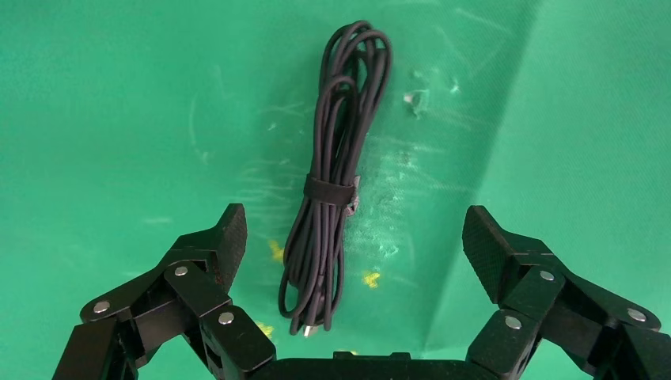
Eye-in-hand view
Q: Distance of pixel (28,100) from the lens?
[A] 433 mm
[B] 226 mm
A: [B]
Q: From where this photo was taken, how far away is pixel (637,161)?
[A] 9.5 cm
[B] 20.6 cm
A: [B]
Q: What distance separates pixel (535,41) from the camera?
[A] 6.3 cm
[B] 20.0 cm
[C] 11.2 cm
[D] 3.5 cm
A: [B]
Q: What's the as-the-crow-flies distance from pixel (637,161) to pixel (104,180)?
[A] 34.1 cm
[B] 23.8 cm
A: [A]
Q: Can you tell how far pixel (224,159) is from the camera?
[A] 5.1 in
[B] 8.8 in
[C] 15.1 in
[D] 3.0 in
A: [B]
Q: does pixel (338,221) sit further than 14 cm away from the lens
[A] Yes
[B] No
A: [A]
